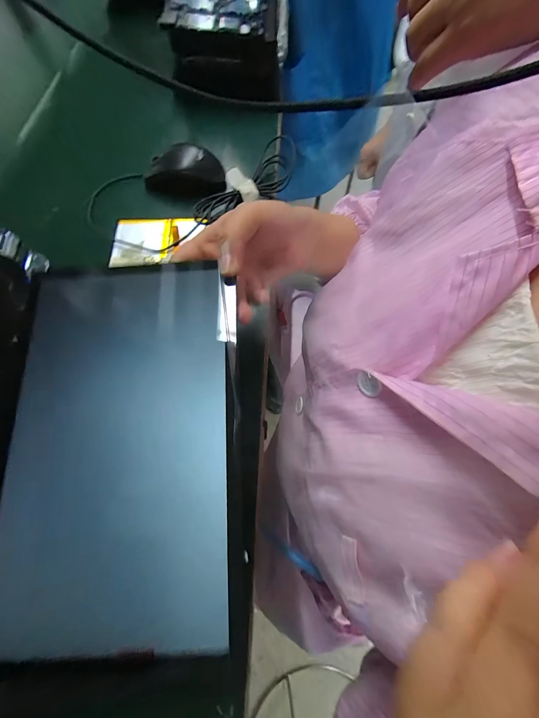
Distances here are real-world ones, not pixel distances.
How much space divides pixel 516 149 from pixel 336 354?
0.157 m

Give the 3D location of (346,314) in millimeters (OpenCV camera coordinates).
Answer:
(64, -37, 234)

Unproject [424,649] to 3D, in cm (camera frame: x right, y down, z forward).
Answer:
(4.7, 8.7, 8.4)

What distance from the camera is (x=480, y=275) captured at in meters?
0.144

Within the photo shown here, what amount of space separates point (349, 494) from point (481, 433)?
9.4 cm

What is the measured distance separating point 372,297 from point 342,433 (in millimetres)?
107

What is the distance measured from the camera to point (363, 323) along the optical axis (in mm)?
217

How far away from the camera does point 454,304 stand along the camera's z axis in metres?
0.151

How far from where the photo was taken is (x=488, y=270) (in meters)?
0.142

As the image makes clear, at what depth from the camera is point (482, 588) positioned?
0.088 meters

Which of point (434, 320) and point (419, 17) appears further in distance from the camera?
point (419, 17)

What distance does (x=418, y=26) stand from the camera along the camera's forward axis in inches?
7.57

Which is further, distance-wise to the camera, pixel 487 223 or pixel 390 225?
pixel 390 225

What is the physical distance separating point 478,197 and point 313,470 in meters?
0.216

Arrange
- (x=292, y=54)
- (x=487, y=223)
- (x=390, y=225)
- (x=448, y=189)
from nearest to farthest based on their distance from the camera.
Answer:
1. (x=487, y=223)
2. (x=448, y=189)
3. (x=390, y=225)
4. (x=292, y=54)

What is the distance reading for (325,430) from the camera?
224 millimetres

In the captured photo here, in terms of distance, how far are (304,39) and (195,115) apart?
1.180 feet

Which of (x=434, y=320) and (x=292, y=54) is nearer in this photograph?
(x=434, y=320)

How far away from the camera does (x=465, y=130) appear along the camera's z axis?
18.5cm

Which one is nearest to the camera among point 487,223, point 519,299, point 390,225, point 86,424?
point 519,299

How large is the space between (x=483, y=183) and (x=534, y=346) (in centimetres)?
10.9

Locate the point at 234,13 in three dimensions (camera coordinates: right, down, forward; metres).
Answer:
(-0.053, -0.531, 0.431)

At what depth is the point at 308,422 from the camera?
26.5 centimetres
